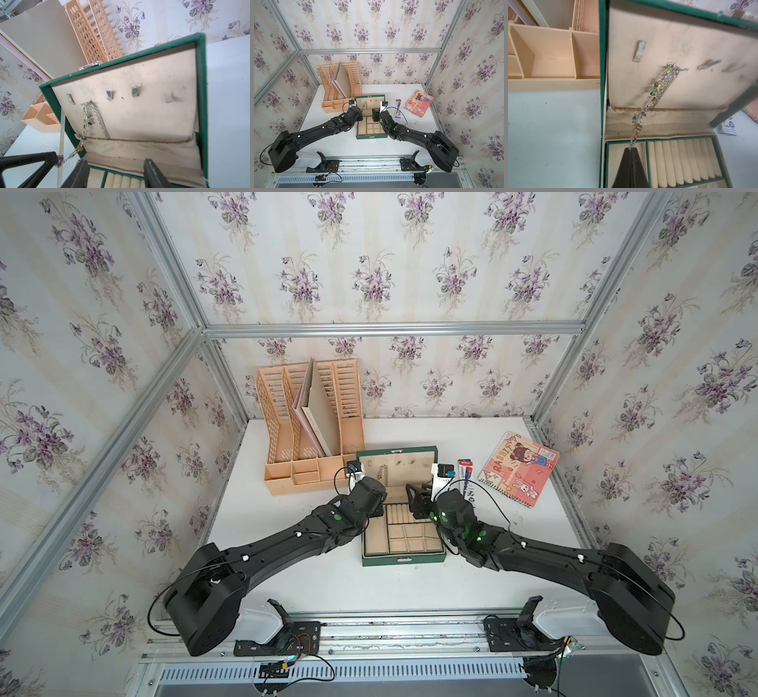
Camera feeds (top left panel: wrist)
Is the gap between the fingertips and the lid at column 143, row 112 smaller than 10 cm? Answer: yes
